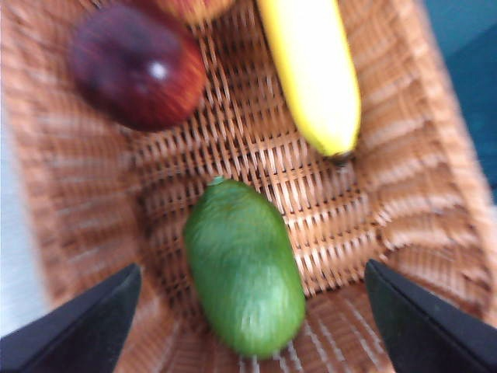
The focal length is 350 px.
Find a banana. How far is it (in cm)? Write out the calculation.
Pixel: (312, 70)
Edges: (280, 83), (353, 63)
Span in pixels = √((353 - 280)² + (83 - 63)²) = 76 px
True span ≈ 4.0 cm
Depth = focal length · true span / span in pixels = 350 · 4.0 / 76 = 18.4 cm
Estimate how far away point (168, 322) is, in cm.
19.5
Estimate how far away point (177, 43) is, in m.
0.17
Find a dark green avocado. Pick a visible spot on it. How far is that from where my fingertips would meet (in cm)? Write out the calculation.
Where the fingertips would meet: pixel (257, 271), depth ≈ 12.3 cm
Dark green avocado: pixel (245, 268), depth ≈ 15.6 cm
Ahead = object depth - fingertip depth = 15.6 - 12.3 = 3.3 cm
Right of the fingertips ≈ -0.5 cm
Down from the fingertips ≈ 0.6 cm
Total distance = √(ahead² + right² + down²) = √(3.3² + (-0.5)² + 0.6²) = 3.4 cm
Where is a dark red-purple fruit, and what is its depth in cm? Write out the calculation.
Pixel: (137, 65)
Edges: (102, 112), (173, 16)
Span in pixels = √((173 - 102)² + (112 - 16)²) = 119 px
True span ≈ 5.8 cm
Depth = focal length · true span / span in pixels = 350 · 5.8 / 119 = 17.1 cm
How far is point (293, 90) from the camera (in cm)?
19.1
